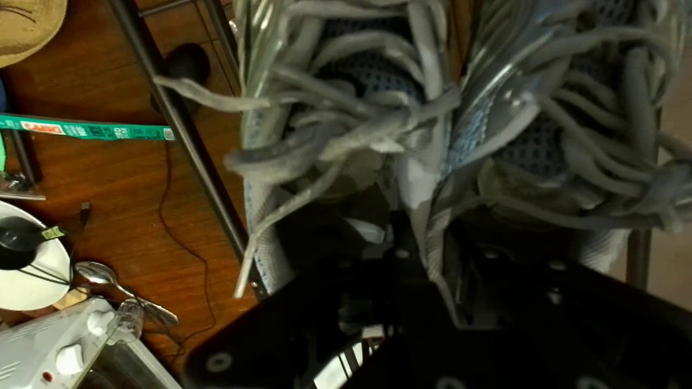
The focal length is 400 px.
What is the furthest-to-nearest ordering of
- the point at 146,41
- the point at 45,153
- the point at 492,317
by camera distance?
the point at 45,153 → the point at 146,41 → the point at 492,317

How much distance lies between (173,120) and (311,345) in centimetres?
19.8

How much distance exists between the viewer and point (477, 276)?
11.7cm

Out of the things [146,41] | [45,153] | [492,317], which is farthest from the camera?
[45,153]

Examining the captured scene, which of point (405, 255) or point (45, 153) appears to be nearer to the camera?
point (405, 255)

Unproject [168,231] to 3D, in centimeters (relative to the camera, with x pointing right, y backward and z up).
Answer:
(-29.8, -65.7, -5.8)

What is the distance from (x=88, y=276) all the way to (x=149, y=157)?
0.920 feet

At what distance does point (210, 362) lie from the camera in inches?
3.23

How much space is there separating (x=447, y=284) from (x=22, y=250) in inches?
28.65

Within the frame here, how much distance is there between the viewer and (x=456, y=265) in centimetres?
13.9

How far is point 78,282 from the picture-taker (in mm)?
716

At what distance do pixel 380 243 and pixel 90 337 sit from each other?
0.741 meters

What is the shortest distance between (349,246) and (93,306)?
0.755 meters

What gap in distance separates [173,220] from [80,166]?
156 millimetres

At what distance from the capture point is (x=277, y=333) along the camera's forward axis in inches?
3.58

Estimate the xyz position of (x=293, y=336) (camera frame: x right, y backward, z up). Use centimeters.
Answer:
(-1.3, -9.4, -3.3)

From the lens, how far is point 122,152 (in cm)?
59.5

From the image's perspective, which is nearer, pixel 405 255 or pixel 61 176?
pixel 405 255

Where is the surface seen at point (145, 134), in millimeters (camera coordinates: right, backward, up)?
(-287, -557, 87)

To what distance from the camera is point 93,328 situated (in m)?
0.688

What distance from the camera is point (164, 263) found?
68.7cm

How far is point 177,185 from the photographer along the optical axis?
24.21 inches

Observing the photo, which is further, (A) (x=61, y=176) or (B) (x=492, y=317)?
(A) (x=61, y=176)
